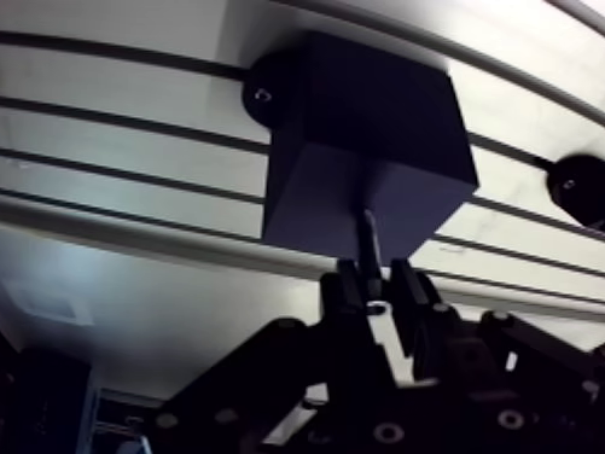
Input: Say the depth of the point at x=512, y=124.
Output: 241 mm.
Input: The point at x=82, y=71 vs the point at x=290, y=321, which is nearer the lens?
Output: The point at x=290, y=321.
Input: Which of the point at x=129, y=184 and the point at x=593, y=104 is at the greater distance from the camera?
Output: The point at x=129, y=184.
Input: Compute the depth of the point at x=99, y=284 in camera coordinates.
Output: 402 mm.
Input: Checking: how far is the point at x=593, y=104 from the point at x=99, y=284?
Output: 418 mm.
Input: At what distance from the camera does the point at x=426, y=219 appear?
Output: 199 mm.
